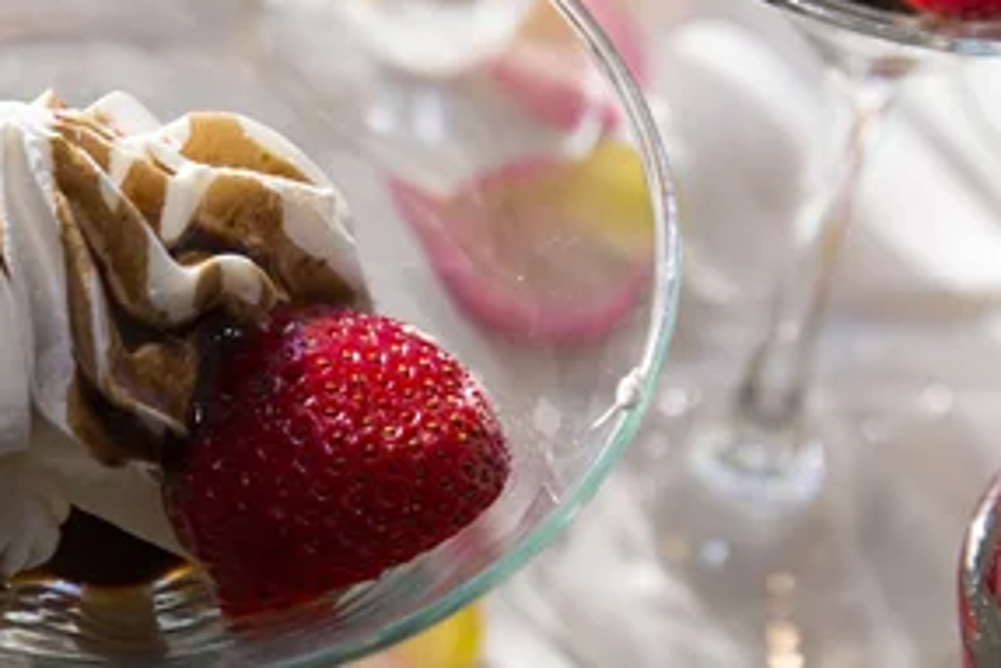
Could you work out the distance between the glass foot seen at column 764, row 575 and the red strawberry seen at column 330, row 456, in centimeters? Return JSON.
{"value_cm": 15}
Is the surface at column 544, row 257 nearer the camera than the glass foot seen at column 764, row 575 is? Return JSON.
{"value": true}
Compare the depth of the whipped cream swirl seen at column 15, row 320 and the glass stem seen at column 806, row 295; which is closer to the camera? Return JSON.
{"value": "whipped cream swirl"}
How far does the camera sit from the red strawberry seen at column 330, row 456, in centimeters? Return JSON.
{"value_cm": 40}
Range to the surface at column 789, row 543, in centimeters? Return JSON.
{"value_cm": 53}
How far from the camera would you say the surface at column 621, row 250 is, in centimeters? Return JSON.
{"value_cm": 43}
